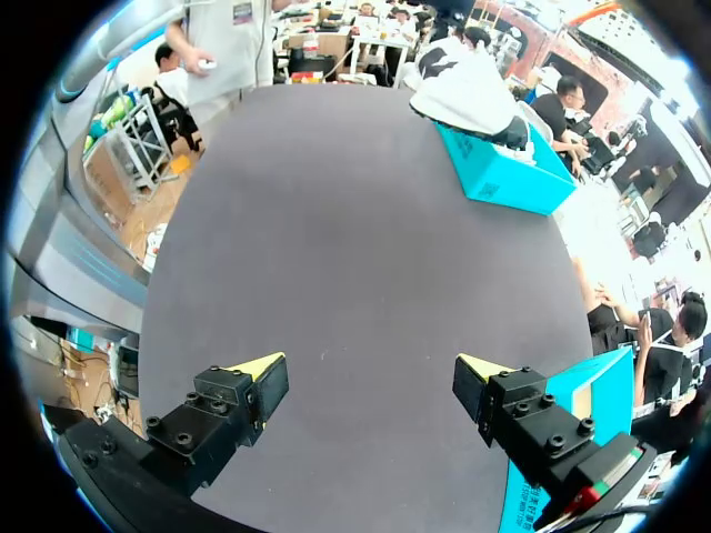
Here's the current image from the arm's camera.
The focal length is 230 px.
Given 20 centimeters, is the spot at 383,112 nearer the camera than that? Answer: no
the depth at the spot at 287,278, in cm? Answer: 34
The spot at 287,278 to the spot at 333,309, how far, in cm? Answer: 9
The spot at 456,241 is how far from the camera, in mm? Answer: 418
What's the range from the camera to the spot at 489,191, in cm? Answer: 45
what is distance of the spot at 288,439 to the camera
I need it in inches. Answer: 10
